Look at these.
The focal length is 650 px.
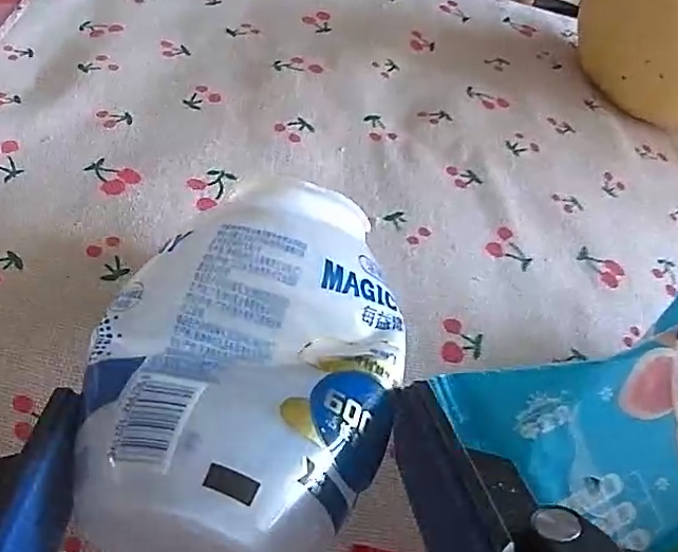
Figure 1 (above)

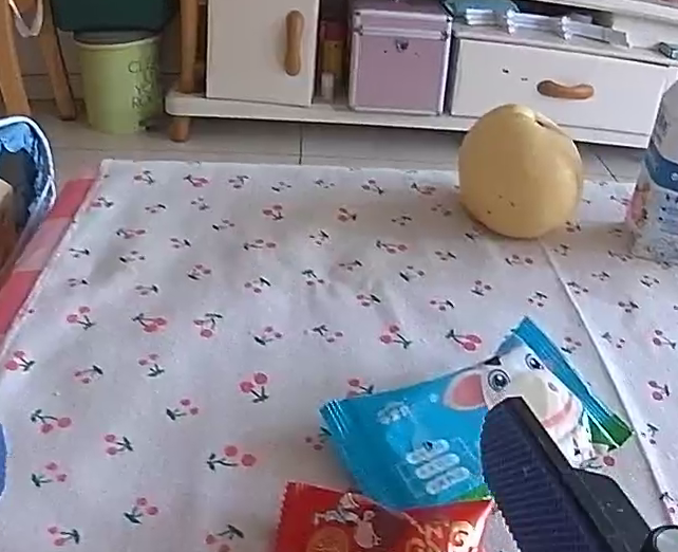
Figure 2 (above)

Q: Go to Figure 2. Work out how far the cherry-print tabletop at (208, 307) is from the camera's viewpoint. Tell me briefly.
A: It's about 32.1 cm away.
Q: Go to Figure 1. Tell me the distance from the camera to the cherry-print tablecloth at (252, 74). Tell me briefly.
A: 22.3 cm from the camera.
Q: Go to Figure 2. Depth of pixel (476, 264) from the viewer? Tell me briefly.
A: Maybe 37.5 cm.
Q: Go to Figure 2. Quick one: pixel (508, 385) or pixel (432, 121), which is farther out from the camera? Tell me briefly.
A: Farther: pixel (432, 121)
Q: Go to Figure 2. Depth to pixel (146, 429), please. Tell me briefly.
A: 25.4 cm, roughly.
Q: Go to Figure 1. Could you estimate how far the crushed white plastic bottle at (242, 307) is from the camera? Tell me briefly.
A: I'd say 12.2 cm.
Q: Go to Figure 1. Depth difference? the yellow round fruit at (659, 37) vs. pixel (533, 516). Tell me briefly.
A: 14.9 cm.
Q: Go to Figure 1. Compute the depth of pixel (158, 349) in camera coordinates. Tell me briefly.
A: I'd say 11.6 cm.
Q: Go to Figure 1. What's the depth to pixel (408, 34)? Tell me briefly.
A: It's 26.8 cm away.
